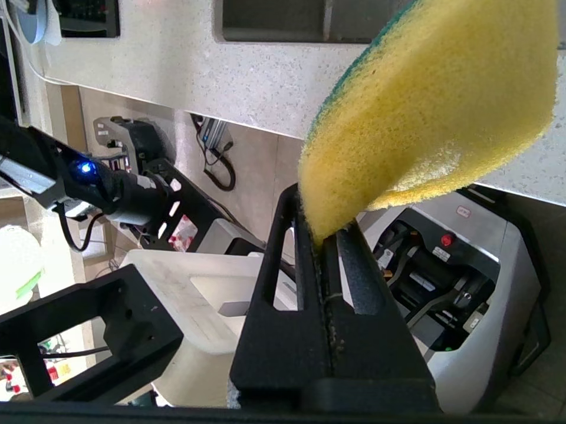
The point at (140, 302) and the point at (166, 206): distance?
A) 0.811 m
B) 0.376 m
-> B
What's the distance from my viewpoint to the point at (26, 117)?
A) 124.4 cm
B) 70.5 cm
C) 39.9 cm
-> A
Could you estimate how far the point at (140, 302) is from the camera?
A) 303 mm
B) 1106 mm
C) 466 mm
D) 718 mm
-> A
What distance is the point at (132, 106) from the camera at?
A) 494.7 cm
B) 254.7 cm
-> B
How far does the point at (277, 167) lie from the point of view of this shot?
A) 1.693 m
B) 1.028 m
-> A
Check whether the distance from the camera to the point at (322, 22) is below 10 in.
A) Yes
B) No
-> B
